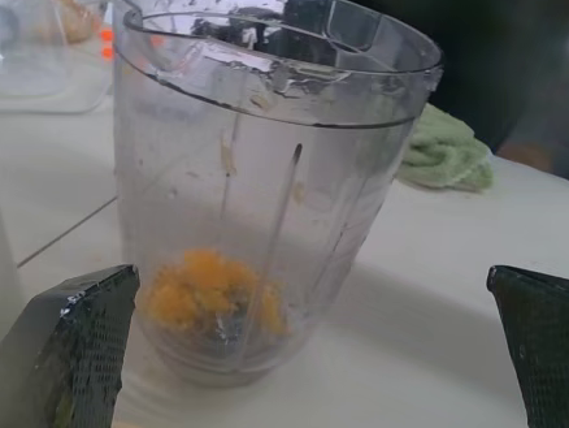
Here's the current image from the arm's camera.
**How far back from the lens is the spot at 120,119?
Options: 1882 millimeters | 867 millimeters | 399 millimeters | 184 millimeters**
184 millimeters

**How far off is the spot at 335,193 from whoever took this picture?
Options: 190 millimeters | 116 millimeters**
190 millimeters

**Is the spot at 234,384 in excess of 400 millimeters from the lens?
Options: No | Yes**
No

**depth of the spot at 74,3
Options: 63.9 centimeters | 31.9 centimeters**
63.9 centimeters

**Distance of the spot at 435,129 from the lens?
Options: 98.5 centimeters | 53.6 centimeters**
53.6 centimeters

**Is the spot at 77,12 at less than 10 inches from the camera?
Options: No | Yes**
No

